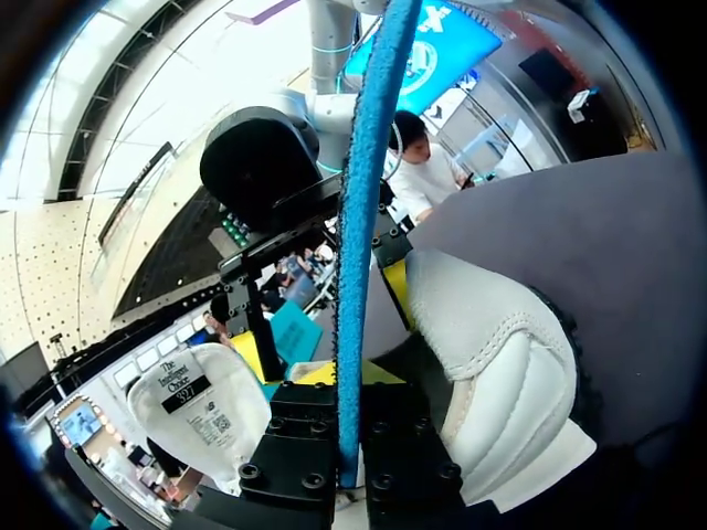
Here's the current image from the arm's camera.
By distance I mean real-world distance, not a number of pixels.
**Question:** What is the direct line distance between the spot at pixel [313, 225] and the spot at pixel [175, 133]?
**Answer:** ~587.8 centimeters

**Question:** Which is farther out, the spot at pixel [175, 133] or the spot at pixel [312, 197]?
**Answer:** the spot at pixel [175, 133]

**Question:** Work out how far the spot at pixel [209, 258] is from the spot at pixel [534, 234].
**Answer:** ~792.1 centimeters

